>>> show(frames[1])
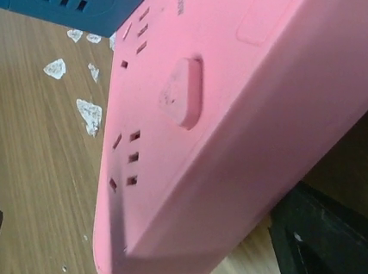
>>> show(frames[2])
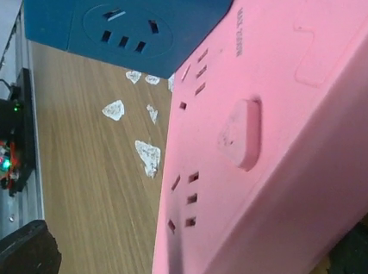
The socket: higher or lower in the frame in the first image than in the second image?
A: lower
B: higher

B: higher

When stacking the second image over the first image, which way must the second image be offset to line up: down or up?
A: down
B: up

B: up

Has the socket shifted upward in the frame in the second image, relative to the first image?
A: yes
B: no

B: no

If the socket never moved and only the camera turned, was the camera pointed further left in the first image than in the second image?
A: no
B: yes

A: no

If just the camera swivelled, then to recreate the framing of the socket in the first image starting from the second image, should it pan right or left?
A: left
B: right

B: right

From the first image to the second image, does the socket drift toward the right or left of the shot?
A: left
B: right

B: right

